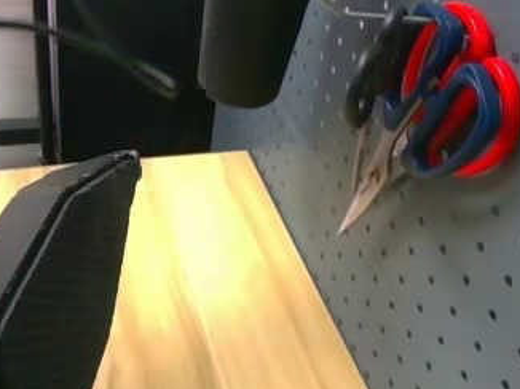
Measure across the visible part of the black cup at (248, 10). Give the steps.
Physical size: about 6.7 cm
Edges: (204, 10), (303, 12)
Size in the image = sqrt((303 - 204)^2 + (12 - 10)^2) = 99 px
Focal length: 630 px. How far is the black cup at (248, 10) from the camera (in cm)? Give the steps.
Depth = focal length * physical size / size in the image = 630 * 6.7 / 99 = 42.6 cm
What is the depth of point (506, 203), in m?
0.295
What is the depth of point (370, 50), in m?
0.324
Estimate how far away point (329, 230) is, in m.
0.492
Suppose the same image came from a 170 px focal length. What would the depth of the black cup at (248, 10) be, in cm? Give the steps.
Depth = focal length * physical size / size in the image = 170 * 6.7 / 99 = 11.5 cm
